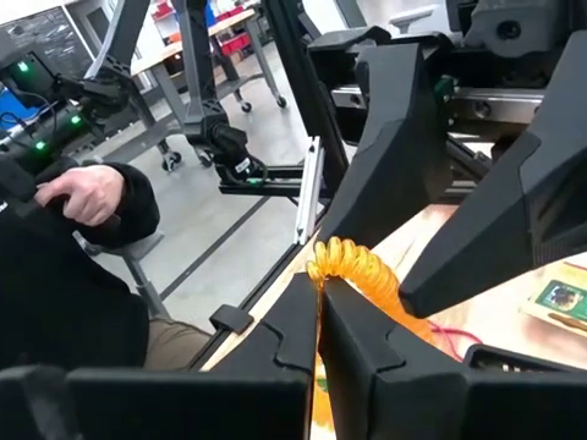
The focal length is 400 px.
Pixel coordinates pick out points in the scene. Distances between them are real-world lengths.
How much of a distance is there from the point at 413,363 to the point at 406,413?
13mm

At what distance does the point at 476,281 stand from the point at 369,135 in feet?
0.188

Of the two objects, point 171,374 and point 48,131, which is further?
point 48,131

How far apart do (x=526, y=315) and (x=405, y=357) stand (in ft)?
1.116

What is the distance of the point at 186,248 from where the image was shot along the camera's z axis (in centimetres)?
242.9

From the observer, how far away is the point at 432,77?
0.463 feet

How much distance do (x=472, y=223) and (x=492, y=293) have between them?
1.049 ft

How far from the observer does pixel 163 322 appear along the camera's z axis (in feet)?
2.829

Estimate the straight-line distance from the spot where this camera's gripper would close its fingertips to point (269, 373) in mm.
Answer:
53

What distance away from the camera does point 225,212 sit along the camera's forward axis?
8.704 feet

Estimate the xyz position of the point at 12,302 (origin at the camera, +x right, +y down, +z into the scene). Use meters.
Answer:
(-0.443, 0.130, 0.604)

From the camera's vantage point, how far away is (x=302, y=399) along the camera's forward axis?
1.38 inches

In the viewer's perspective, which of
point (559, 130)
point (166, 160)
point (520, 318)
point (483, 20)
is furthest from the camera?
point (166, 160)

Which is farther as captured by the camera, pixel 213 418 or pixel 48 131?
pixel 48 131

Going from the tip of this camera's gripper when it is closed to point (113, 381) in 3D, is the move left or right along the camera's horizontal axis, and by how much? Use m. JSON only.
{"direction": "left", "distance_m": 0.022}

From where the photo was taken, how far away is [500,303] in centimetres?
36.3

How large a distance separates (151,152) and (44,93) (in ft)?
12.841

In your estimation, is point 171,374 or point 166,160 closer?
point 171,374

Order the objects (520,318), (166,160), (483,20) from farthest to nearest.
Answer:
(166,160) → (520,318) → (483,20)

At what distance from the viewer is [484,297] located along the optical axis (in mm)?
375

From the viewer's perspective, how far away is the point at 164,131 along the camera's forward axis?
3491 mm

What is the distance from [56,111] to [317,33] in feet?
1.104

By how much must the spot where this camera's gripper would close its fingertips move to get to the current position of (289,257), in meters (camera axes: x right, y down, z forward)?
(-0.013, 0.031, 0.424)

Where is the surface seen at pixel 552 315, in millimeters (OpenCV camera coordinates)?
(207, 77, 325)

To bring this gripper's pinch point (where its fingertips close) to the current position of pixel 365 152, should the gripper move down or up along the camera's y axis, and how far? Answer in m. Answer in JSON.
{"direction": "up", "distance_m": 0.041}

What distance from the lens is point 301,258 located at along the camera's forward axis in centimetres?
52.5

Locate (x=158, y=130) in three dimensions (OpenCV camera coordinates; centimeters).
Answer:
(-120.2, -79.7, 347.6)
